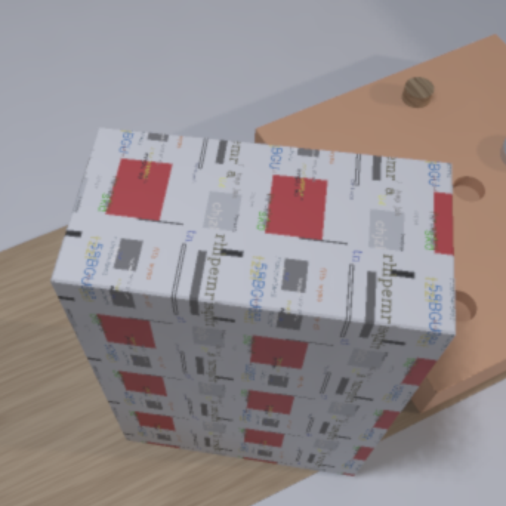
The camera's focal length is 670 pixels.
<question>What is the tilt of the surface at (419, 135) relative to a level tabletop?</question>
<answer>0°</answer>
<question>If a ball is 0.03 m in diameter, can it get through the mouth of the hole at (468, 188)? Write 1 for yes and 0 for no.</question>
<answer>0</answer>
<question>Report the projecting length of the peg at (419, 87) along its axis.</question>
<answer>0.01 m</answer>
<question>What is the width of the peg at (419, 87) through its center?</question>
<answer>0.02 m</answer>
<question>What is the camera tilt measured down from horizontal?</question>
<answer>59°</answer>
